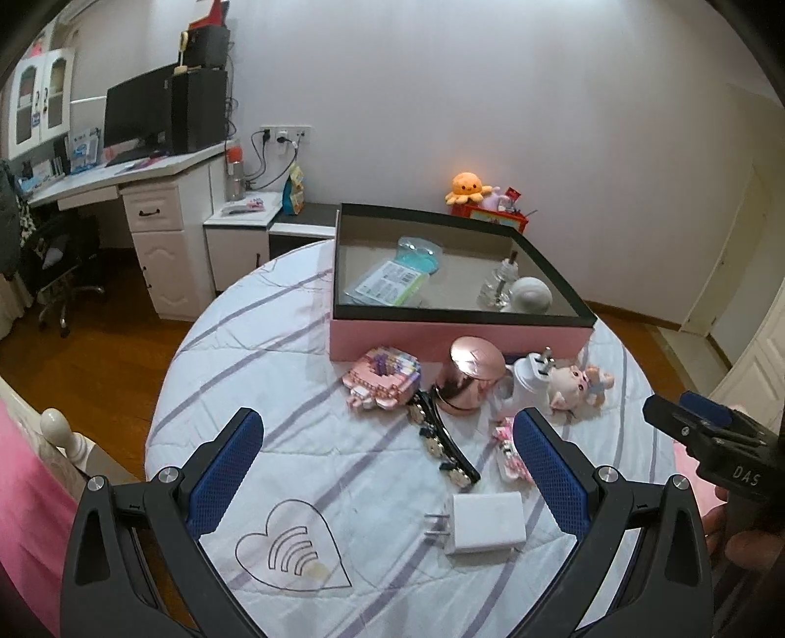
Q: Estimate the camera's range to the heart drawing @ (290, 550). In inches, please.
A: Looks like 5.3 inches.
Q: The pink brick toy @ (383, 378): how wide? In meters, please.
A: Looks like 0.063 meters.
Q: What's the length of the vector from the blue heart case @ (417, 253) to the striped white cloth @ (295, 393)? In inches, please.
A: About 9.1 inches, straight-line.
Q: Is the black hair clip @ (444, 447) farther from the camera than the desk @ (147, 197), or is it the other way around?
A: Farther: the desk
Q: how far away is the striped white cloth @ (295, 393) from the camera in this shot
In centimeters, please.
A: It's about 22.5 centimeters away.
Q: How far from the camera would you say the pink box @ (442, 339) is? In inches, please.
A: The depth is 10.1 inches.
